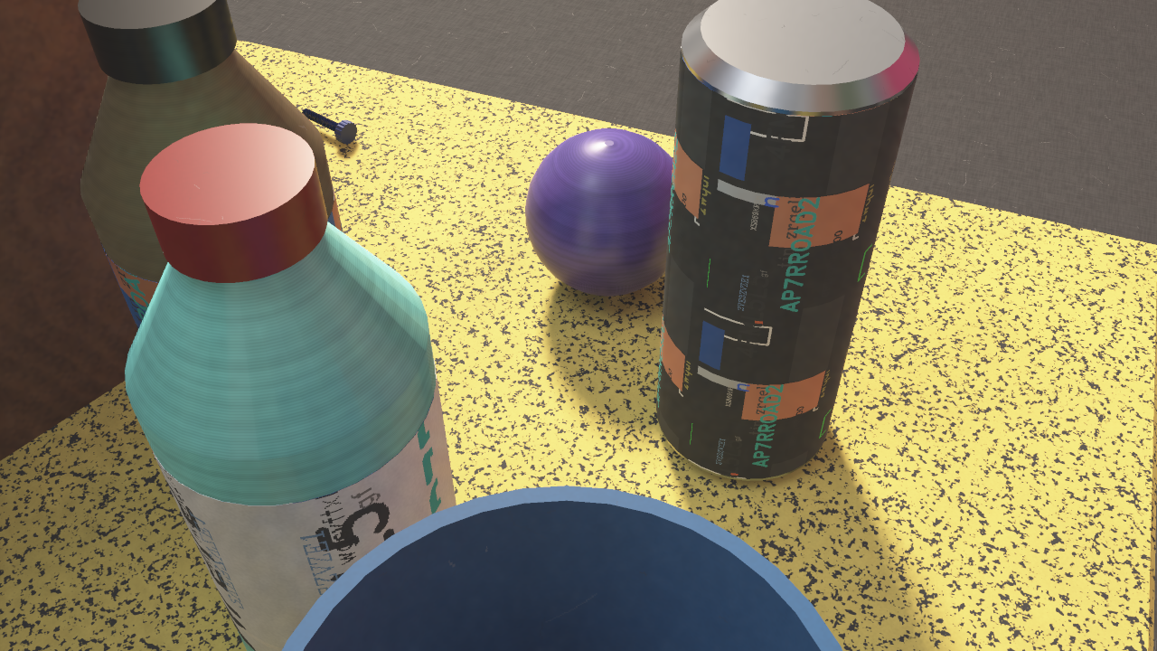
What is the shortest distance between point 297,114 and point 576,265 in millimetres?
111

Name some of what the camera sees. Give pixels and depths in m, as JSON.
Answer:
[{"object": "bottle", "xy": [279, 377], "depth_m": 0.189}, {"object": "ball", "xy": [602, 212], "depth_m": 0.326}]

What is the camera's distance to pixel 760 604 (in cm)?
16.1

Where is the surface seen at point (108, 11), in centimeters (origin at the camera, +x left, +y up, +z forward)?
(9.9, 6.6, 21.8)

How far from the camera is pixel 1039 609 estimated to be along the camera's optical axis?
0.277 meters

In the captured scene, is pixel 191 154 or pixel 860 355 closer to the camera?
pixel 191 154

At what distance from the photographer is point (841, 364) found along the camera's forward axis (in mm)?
285

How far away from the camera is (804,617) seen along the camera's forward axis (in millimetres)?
153

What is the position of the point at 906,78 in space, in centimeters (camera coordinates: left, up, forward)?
(-7.0, 5.3, 22.2)

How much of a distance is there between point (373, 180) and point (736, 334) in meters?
0.204

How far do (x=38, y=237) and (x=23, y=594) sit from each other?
0.099 m

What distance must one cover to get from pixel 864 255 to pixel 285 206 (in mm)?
143

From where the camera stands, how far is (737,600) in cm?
16.5

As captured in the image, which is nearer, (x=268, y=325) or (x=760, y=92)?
(x=268, y=325)

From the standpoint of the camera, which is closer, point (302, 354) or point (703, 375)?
point (302, 354)

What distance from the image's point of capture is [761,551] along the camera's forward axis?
0.955 feet

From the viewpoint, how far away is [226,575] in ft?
0.744

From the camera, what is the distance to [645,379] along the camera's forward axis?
0.338 m
